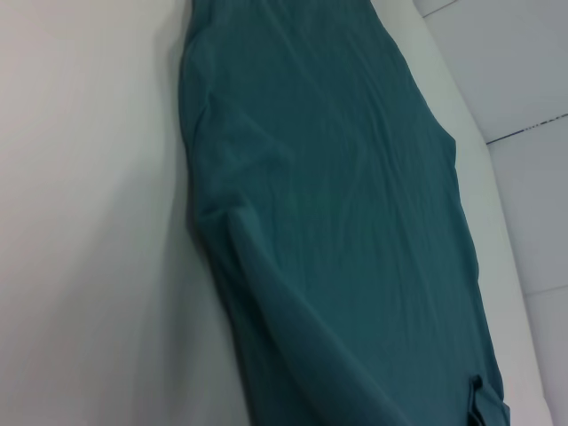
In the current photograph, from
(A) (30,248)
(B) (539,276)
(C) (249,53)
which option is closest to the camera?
(A) (30,248)

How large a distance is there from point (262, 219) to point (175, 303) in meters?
0.085

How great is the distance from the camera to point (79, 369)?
0.552 ft

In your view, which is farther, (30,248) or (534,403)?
(534,403)

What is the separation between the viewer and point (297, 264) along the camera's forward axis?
1.012 feet

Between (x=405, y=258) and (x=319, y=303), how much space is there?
0.610 ft

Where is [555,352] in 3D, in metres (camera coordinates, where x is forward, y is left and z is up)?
(0.944, -0.480, -0.236)

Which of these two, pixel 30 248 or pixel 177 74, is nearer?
pixel 30 248

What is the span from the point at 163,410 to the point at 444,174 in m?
0.613

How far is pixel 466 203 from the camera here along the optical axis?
0.821m

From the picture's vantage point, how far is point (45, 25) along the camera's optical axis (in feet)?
0.659

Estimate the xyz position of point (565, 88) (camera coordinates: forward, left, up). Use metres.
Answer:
(1.105, -0.582, 0.261)

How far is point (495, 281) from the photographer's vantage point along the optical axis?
0.834 meters

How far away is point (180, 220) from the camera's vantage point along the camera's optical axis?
0.762 ft

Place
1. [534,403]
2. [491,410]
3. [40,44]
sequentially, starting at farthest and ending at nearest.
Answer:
1. [534,403]
2. [491,410]
3. [40,44]

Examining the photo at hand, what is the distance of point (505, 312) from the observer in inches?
32.36

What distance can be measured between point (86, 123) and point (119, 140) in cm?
1.6

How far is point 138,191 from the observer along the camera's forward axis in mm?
215

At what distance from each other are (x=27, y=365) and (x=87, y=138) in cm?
8.5

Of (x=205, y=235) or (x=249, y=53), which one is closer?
(x=205, y=235)

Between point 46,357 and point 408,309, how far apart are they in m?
0.337

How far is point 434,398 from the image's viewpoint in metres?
0.431

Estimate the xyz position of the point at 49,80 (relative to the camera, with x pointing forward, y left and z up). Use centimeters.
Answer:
(19.4, 8.1, 4.9)
